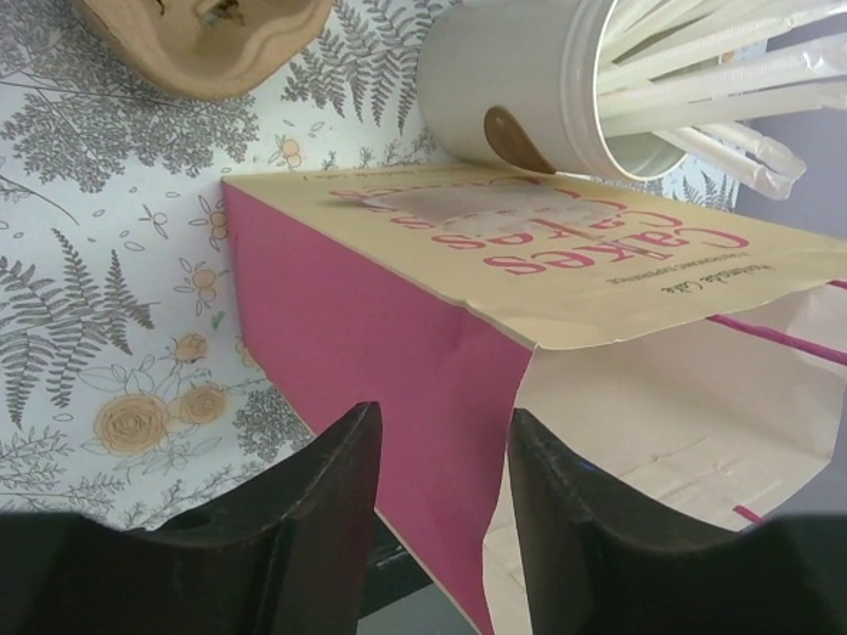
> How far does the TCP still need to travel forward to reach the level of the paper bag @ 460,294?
~2.4cm
